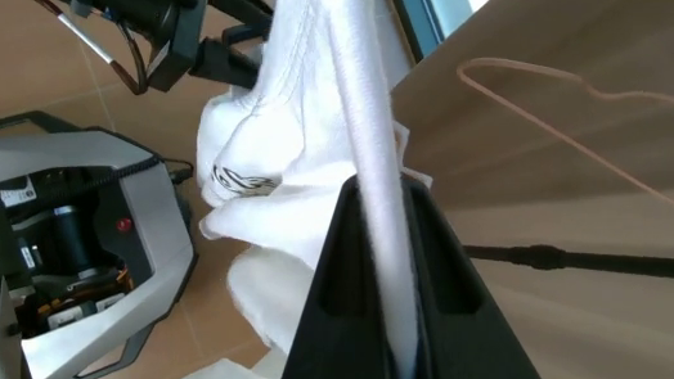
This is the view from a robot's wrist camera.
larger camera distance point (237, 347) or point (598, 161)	point (237, 347)
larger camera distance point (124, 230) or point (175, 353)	point (175, 353)
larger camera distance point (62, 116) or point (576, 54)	point (62, 116)
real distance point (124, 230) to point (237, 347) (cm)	50
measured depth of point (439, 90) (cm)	105
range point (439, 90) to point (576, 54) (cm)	42
